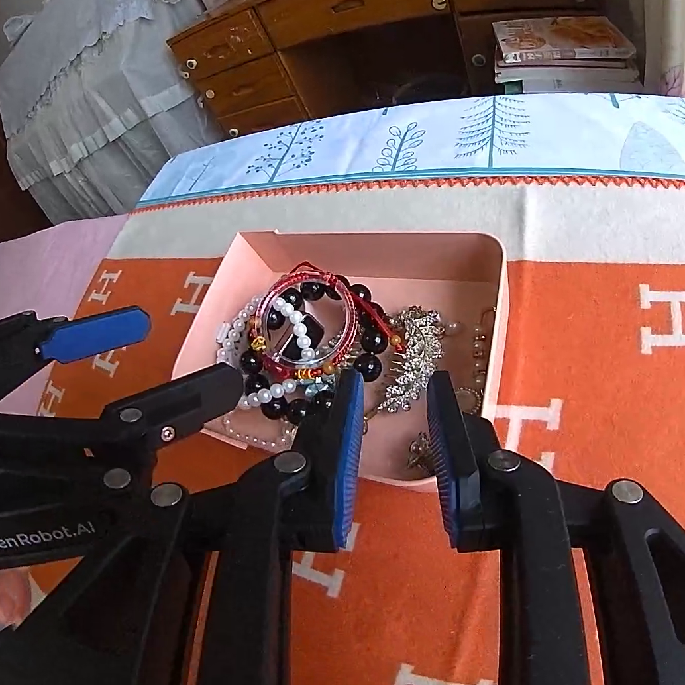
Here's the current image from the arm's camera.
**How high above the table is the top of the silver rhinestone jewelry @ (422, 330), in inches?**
0.8

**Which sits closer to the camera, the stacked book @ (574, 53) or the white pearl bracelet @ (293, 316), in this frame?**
white pearl bracelet

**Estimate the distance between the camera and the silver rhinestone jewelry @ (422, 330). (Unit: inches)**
8.4

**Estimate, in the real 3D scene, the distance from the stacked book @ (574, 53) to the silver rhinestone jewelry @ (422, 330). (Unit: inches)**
23.9

